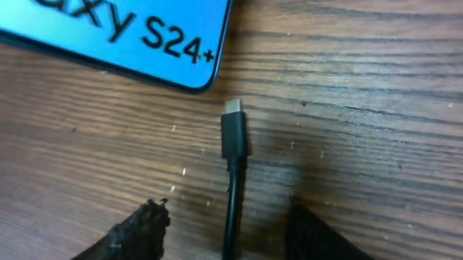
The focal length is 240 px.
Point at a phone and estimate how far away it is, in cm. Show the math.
Position in the image: (109, 29)
Endpoints: (22, 46), (223, 46)
Size in pixels = 223 - 22 = 201 px
True size ≈ 5.4 cm
Depth = focal length * true size / size in pixels = 240 * 5.4 / 201 = 6.4 cm
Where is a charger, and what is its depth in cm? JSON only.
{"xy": [231, 183], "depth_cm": 10.7}
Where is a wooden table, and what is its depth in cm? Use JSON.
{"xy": [376, 87], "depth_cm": 9.5}
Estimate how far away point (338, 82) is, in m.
0.10
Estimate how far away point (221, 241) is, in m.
0.11
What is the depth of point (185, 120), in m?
0.12
